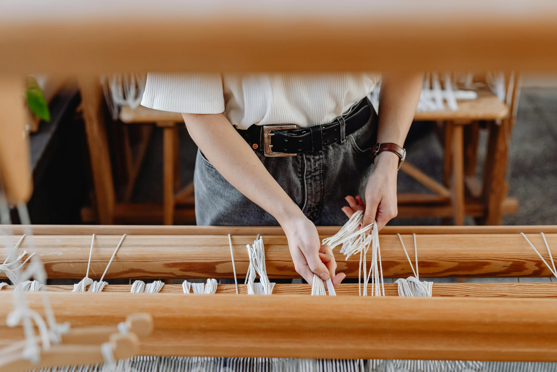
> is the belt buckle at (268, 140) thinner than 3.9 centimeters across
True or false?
False
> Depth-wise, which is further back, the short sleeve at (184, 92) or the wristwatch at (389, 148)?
Seen from the camera, of the short sleeve at (184, 92) and the wristwatch at (389, 148) the further one is the wristwatch.
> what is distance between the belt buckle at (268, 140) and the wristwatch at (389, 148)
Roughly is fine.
The vector from the belt buckle at (268, 140) to the wristwatch at (389, 148) has a length of 33 centimeters.
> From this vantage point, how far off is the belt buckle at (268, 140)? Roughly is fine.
The belt buckle at (268, 140) appears at a camera distance of 158 centimeters.
